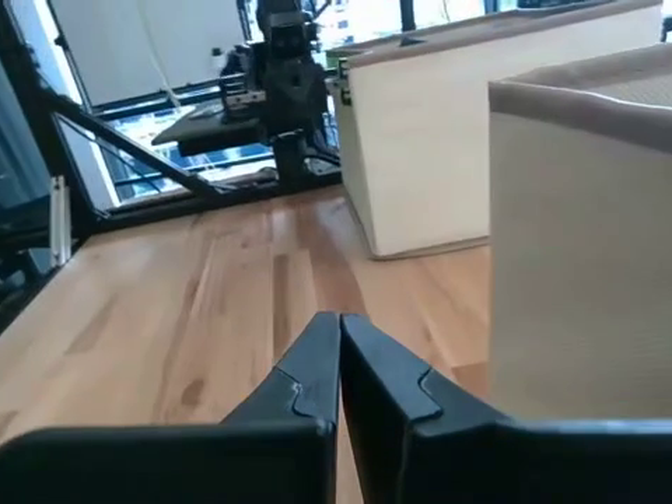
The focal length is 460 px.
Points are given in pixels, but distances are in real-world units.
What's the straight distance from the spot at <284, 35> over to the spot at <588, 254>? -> They're about 20 inches apart.
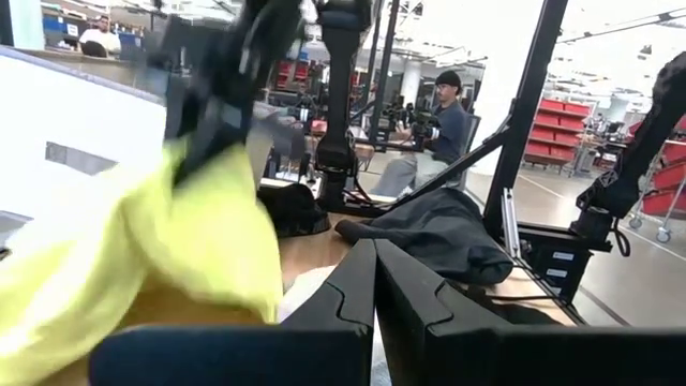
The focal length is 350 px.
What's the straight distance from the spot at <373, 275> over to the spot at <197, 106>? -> They're about 11 inches apart.
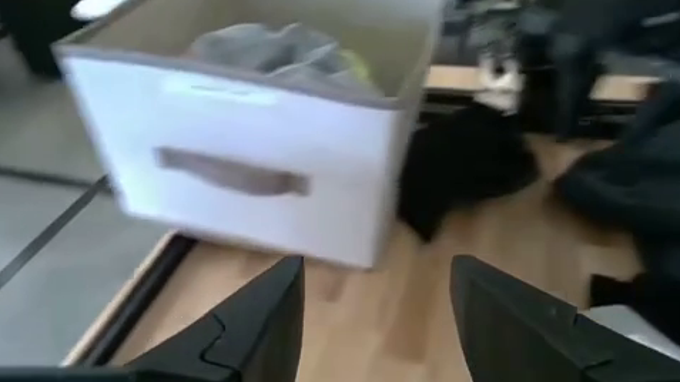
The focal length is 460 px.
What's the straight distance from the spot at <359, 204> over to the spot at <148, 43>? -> They're about 11 inches apart.
